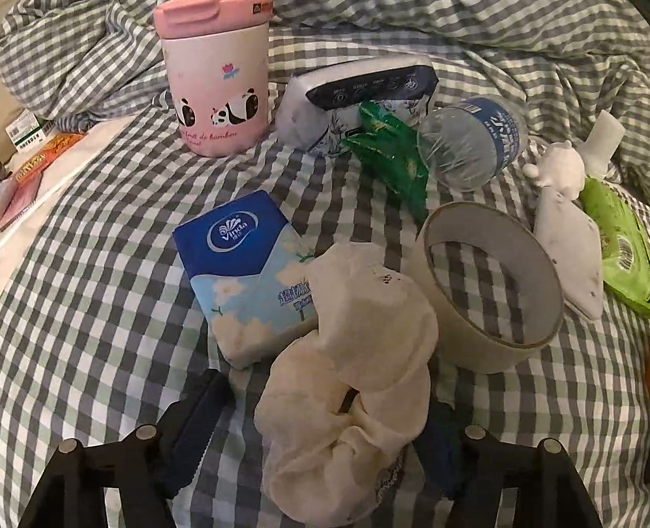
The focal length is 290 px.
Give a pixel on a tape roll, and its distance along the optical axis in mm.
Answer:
(486,282), 146 mm

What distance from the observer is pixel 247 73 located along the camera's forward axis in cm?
17.3

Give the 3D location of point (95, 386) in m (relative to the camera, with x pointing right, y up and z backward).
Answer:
(-0.113, -0.057, -0.102)

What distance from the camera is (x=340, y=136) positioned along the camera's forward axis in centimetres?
20.0

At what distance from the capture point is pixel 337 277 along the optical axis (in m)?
0.087

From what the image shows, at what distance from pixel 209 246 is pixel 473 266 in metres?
0.138

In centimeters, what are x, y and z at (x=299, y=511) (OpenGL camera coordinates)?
(-0.7, -7.6, -6.7)

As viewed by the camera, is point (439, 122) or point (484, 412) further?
point (439, 122)

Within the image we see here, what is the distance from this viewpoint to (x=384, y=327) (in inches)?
3.15

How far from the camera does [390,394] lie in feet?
0.250

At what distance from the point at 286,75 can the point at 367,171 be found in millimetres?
151

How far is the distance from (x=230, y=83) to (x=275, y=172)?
0.077 meters

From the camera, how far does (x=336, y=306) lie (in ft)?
0.267

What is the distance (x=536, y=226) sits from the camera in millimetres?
155

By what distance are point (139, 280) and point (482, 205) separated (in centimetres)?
18.8

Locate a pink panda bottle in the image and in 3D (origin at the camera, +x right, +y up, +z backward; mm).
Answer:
(213, 63), at (-71, 137, -152)

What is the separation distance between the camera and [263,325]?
10.6cm

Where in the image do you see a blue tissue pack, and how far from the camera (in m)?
(244, 268), 0.116 m

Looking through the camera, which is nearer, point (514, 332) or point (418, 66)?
point (514, 332)

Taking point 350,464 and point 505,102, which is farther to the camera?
point 505,102
